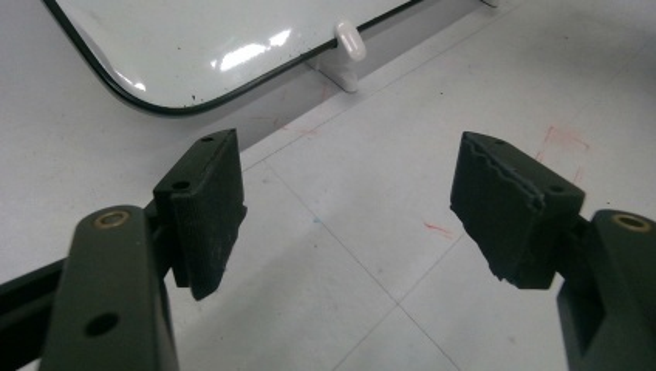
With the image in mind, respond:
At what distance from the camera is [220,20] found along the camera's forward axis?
0.482 feet

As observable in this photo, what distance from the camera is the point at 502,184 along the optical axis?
83 mm

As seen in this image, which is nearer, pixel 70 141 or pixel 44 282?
pixel 44 282

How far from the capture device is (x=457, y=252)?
15.3 cm

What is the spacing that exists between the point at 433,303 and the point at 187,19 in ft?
0.516

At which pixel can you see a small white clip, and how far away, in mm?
[350, 47], 176 mm

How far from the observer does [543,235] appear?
7.5cm

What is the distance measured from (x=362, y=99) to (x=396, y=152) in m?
0.042

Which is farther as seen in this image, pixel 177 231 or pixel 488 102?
pixel 488 102

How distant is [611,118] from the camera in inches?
8.55

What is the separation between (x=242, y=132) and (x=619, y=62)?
284 millimetres

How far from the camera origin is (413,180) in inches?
6.78

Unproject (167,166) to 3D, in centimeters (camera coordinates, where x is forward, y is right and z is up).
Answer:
(16.1, -7.7, 0.9)

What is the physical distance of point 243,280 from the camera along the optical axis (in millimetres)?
136

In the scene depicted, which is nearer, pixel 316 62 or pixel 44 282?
pixel 44 282

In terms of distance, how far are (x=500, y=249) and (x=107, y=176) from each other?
164 millimetres

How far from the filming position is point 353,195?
0.536ft

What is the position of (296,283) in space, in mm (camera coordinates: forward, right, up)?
(138, -13, -40)
